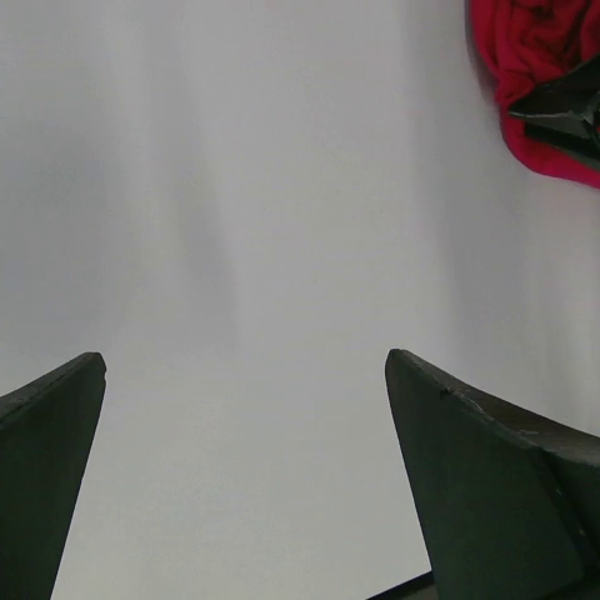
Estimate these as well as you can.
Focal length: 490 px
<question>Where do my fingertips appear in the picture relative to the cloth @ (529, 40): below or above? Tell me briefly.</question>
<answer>In the picture, the fingertips are below the cloth @ (529, 40).</answer>
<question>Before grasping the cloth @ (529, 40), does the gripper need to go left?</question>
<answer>no</answer>
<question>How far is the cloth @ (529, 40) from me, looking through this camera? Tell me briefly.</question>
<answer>Its depth is about 35.1 centimeters.</answer>
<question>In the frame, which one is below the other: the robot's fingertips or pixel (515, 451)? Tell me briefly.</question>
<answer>Pixel (515, 451) appears below the robot's fingertips in the frame.</answer>
